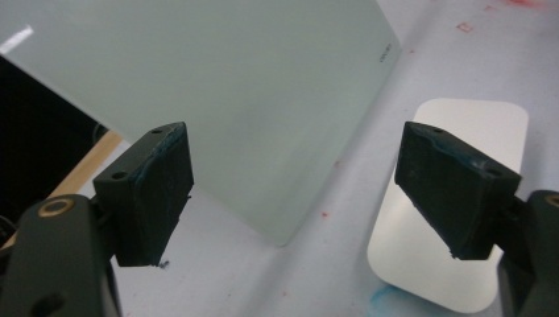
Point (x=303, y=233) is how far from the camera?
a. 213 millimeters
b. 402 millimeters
a
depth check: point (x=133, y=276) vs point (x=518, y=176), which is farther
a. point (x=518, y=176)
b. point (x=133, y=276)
b
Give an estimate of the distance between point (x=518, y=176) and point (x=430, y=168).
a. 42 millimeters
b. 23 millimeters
b
